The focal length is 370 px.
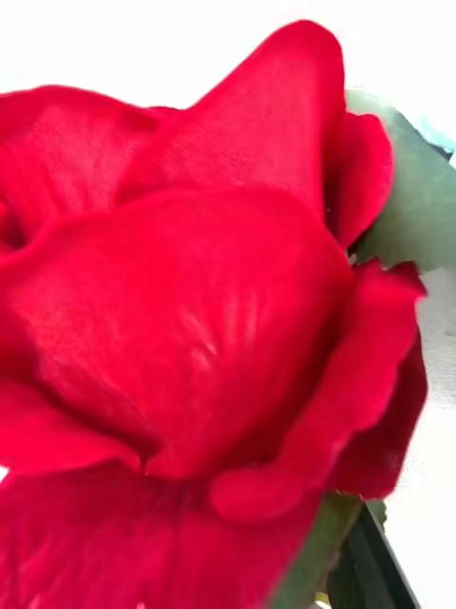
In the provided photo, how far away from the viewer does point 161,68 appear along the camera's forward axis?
0.104m

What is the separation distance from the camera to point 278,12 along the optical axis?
10.5cm

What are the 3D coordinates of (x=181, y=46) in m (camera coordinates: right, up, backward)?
(-0.012, 0.073, -0.105)

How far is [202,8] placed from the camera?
0.343 ft

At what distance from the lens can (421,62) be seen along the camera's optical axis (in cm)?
10.6

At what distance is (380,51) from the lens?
0.347 ft

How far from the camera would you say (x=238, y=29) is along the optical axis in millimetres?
105

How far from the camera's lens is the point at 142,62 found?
104mm

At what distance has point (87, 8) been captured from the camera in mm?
104

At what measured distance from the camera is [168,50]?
0.343 ft
